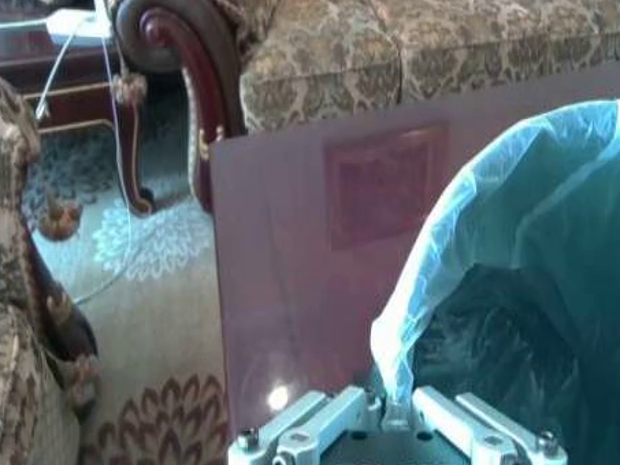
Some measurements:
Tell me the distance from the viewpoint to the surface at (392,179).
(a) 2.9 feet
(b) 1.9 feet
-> a
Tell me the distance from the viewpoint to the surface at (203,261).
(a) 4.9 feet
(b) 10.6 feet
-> a
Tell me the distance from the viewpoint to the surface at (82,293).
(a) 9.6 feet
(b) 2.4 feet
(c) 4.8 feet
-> c
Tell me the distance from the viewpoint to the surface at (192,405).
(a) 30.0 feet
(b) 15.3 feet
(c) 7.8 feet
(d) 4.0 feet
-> d
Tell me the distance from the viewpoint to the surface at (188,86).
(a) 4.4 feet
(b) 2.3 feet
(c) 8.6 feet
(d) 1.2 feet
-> a
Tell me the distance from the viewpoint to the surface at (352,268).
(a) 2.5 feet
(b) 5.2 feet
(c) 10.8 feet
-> a
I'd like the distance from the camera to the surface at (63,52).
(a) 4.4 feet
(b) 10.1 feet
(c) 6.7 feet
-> a
